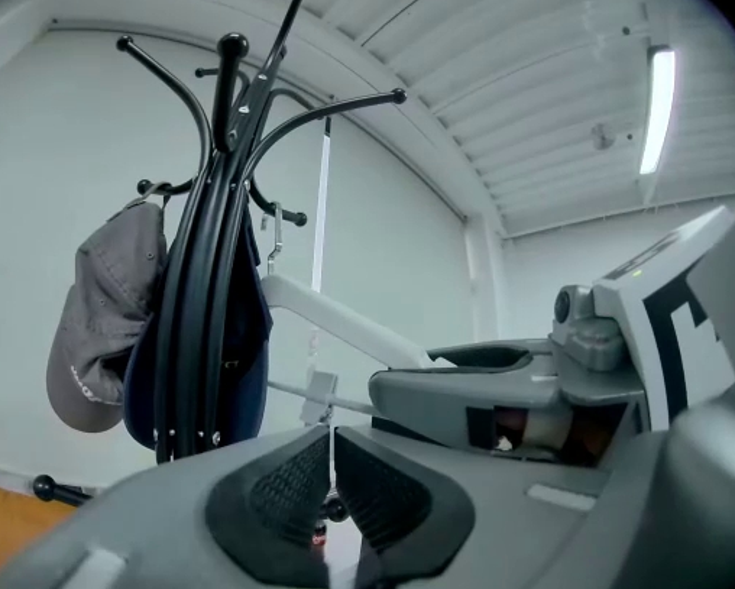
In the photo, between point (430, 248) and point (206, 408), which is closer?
point (206, 408)

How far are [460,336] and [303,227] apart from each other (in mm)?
1510

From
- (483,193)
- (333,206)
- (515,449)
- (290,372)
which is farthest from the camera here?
(483,193)

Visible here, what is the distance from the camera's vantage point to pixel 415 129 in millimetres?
1400

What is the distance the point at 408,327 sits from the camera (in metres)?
1.201

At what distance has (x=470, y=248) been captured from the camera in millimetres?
2239

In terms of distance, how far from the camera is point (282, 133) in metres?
0.215

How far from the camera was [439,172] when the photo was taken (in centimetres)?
176.4

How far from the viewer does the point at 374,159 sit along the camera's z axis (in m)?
1.283

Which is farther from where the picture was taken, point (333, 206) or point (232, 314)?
point (333, 206)

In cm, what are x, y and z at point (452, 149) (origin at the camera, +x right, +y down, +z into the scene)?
(70.6, -117.5, 162.1)

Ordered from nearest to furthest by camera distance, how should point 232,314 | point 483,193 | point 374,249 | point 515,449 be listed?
1. point 515,449
2. point 232,314
3. point 374,249
4. point 483,193

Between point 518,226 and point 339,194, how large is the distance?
2833 mm

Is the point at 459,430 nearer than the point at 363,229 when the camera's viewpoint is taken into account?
Yes

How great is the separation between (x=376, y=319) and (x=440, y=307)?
699 millimetres

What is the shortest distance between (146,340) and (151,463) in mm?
551

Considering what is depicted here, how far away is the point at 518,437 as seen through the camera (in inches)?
2.86

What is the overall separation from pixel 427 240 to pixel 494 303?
100.2 cm

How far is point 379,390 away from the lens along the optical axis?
12.1cm

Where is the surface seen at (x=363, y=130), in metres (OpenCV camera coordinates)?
(0.007, -1.064, 1.279)

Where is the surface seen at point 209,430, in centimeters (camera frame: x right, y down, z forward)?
(-12.6, 10.9, 12.6)

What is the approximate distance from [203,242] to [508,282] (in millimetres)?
3383

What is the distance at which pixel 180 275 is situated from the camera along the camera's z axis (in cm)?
14.3
